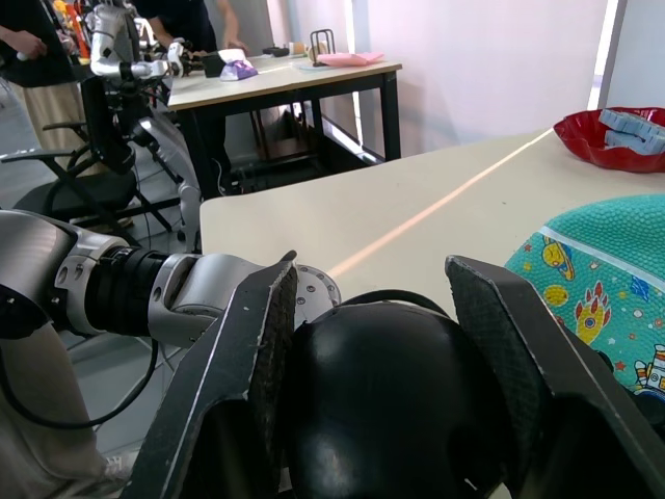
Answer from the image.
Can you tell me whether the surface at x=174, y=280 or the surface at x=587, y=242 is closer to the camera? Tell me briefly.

Pretty sure it's the surface at x=587, y=242.

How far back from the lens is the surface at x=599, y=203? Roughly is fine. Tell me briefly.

Roughly 23 cm.

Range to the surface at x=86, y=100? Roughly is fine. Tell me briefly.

151 cm, roughly.

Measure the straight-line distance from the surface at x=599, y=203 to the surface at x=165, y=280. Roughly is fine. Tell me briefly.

~27 cm

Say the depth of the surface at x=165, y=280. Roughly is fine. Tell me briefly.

26 cm.

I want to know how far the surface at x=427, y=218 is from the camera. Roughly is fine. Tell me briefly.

Roughly 55 cm from the viewpoint.

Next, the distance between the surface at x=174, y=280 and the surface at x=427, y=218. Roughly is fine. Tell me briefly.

They're about 37 cm apart.

